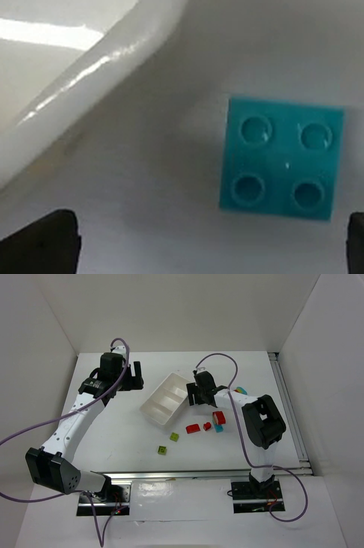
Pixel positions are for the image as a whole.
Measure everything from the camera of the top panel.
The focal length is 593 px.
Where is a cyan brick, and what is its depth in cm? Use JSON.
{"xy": [286, 158], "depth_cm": 16.1}
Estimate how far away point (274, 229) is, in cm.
18.3
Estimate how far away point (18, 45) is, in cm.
17.5
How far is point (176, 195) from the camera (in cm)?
18.3
